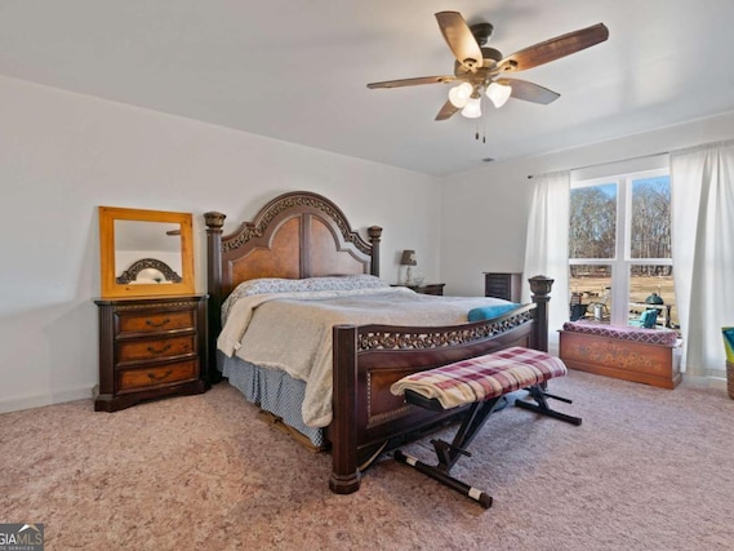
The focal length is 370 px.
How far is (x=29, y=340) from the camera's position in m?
2.92

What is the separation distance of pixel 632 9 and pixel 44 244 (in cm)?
421

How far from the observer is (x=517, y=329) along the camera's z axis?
285 centimetres

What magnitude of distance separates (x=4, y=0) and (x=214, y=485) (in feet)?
8.90

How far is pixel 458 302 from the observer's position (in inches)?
117

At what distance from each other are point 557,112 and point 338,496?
3446 millimetres

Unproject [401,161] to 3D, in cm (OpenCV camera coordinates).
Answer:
(47, -151, 496)

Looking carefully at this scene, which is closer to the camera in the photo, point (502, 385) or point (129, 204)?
point (502, 385)

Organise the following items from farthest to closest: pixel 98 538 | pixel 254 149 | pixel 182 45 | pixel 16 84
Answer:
pixel 254 149 → pixel 16 84 → pixel 182 45 → pixel 98 538

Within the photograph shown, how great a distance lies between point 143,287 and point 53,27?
1891mm

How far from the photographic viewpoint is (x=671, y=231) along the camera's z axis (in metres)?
3.56

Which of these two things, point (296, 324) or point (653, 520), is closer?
point (653, 520)

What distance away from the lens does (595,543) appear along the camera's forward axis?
57.3 inches

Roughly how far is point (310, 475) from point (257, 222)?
104 inches

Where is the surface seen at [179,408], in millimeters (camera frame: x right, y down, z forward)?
(-1462, 1042, 2943)

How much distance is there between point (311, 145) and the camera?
426 cm

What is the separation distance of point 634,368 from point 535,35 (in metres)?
3.11

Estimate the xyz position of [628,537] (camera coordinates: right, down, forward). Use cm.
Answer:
(106, 106, 149)

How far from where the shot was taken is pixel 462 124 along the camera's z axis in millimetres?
3588

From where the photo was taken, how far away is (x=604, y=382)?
3.51 meters

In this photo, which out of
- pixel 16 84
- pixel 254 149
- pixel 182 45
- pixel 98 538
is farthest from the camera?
pixel 254 149

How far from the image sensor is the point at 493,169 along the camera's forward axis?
16.6ft

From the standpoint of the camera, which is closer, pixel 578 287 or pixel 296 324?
pixel 296 324
